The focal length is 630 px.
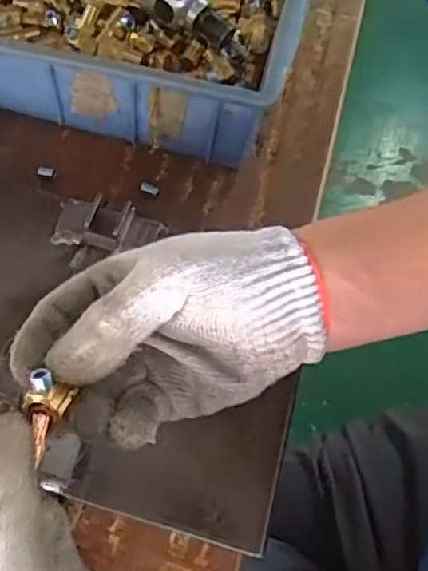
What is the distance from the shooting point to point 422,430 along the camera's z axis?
54.4cm

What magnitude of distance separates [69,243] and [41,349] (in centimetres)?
13.2

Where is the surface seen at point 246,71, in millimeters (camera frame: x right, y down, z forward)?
(22, -152, 442)

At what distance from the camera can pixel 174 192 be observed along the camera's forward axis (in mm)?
436

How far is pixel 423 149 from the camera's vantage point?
1504 millimetres

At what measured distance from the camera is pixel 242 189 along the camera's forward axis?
45.0 centimetres

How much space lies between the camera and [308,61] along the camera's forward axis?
50.6cm

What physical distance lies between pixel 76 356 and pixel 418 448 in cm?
36.2

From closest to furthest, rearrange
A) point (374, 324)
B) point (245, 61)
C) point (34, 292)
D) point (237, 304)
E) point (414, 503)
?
point (237, 304) < point (374, 324) < point (34, 292) < point (245, 61) < point (414, 503)

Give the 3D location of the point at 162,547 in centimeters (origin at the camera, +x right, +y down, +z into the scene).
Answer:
(-2.8, 13.8, 34.1)

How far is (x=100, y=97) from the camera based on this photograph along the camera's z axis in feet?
1.34

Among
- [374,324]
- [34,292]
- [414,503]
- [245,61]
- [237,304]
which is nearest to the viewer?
[237,304]

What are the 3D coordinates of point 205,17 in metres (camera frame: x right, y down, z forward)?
(-0.006, -0.191, 0.437)

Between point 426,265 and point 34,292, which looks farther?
point 34,292

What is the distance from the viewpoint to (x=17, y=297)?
1.237 feet

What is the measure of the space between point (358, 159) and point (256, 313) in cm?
121.2

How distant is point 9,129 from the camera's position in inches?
17.28

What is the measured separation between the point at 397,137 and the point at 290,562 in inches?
47.17

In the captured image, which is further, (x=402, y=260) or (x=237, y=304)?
(x=402, y=260)

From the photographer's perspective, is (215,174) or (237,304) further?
(215,174)

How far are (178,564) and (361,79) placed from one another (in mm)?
1263

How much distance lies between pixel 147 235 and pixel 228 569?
0.640 ft

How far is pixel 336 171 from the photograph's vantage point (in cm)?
142.0
